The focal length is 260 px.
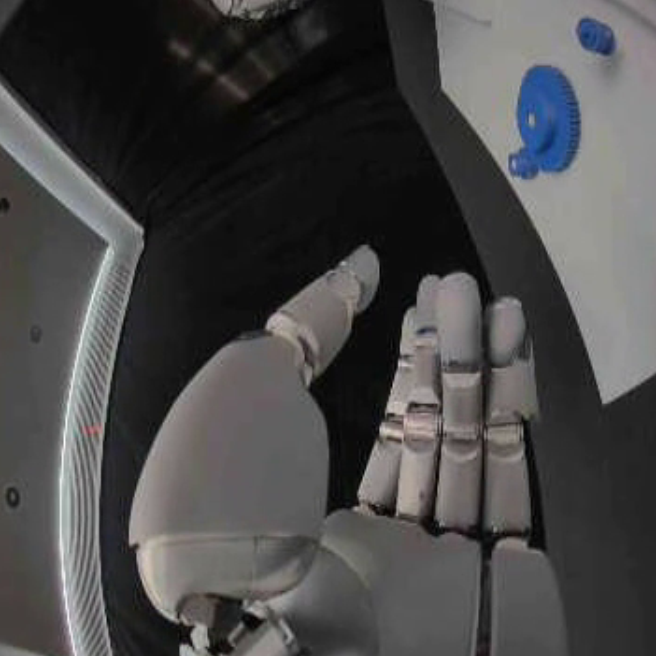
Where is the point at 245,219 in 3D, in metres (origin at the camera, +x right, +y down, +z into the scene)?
(-0.347, -0.370, 1.029)

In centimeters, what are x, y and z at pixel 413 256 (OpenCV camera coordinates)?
(23.9, -16.4, 68.9)

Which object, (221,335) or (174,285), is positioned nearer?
(221,335)

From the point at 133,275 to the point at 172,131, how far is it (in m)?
0.801

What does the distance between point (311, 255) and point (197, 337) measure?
0.542 m

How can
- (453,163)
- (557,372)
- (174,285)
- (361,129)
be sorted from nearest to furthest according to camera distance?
(557,372), (453,163), (361,129), (174,285)

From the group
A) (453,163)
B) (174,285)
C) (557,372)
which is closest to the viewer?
(557,372)

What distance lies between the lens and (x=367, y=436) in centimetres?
60.9

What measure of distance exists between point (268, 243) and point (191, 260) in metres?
0.475

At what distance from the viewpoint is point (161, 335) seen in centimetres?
110.1

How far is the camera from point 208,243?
1104 millimetres

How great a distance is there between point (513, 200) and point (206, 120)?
133.1cm

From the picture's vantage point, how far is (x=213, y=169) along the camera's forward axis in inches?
49.17

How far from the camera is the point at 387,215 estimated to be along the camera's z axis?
75.7 centimetres

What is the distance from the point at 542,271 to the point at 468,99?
0.178m

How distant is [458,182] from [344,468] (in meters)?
0.564

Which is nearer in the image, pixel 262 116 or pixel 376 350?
pixel 376 350

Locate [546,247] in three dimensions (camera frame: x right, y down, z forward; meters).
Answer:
(0.183, -0.061, 0.165)

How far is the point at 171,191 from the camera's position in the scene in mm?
1304

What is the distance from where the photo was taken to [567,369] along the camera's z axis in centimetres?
17.0

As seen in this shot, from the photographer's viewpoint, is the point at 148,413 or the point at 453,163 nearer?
the point at 453,163

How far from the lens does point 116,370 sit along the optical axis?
1.279 m

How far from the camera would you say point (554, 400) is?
0.199m
